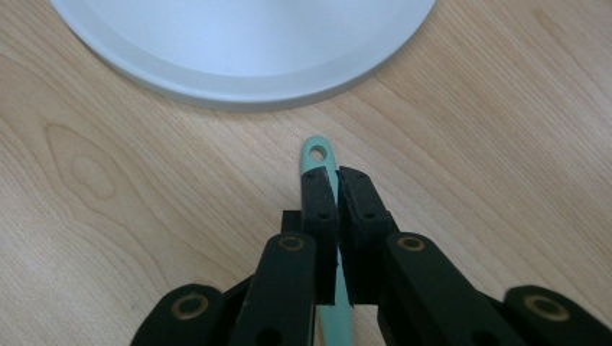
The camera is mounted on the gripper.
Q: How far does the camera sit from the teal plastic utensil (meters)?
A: about 0.149 m
